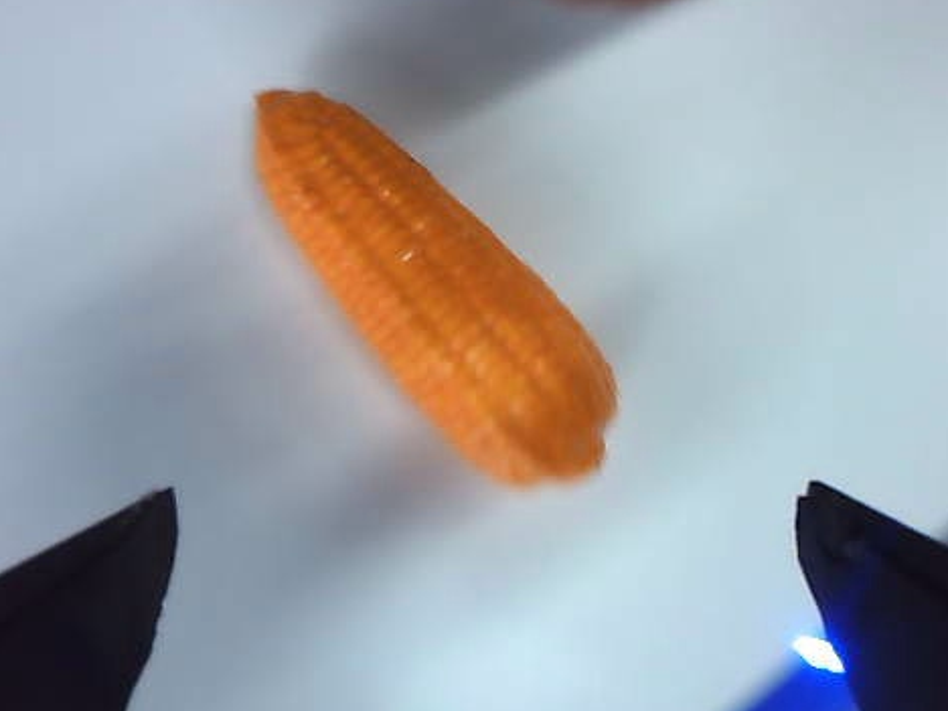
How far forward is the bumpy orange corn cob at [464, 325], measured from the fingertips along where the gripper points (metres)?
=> 0.092 m.
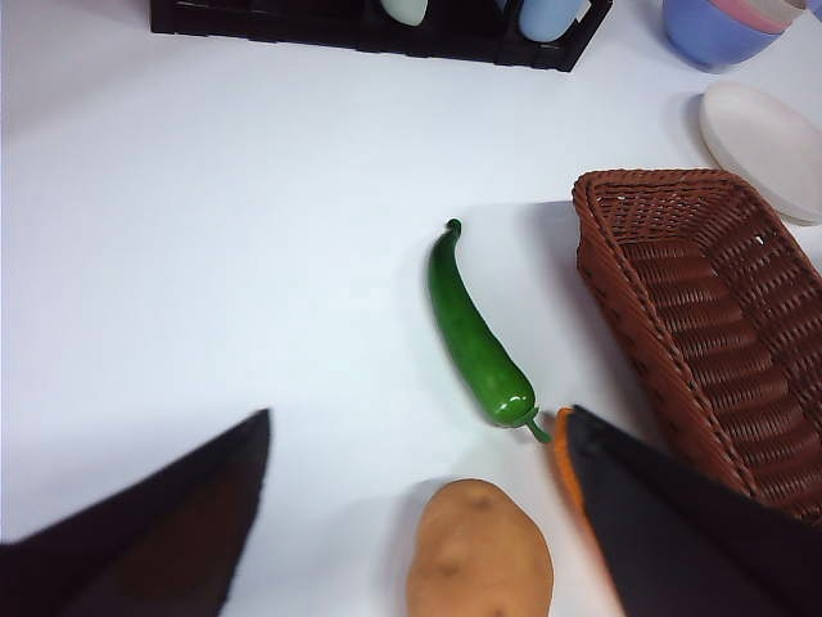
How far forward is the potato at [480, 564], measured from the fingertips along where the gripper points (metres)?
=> 0.077 m.
